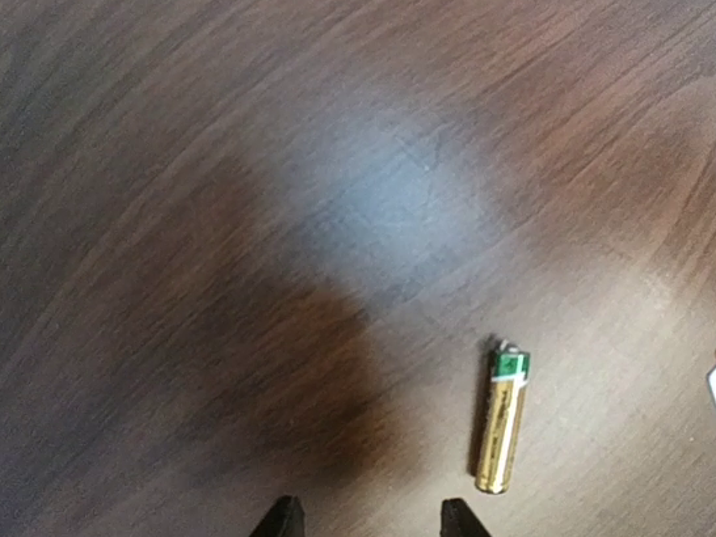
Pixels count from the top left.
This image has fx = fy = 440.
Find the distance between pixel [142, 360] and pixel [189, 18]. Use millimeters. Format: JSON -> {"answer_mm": 111}
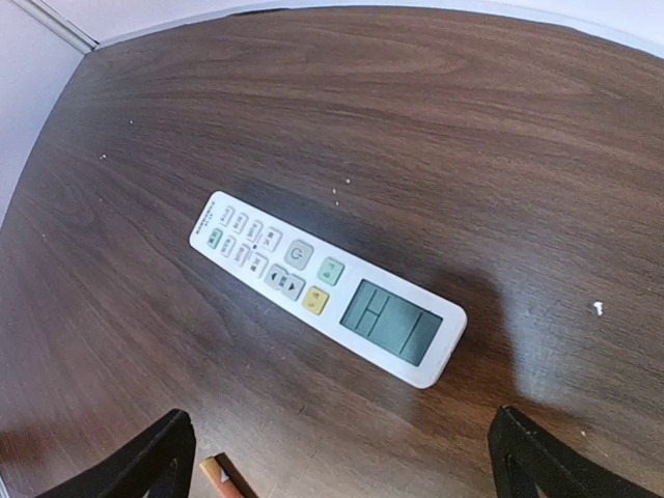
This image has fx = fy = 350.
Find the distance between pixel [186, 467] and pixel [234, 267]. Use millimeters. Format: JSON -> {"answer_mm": 104}
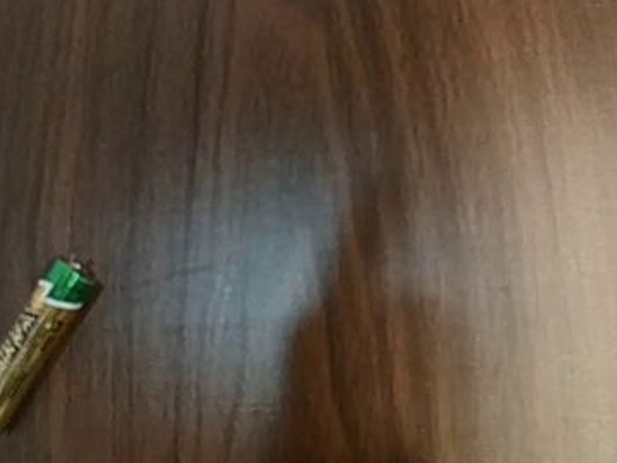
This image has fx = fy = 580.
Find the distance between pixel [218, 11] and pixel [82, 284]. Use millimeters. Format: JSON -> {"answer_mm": 70}
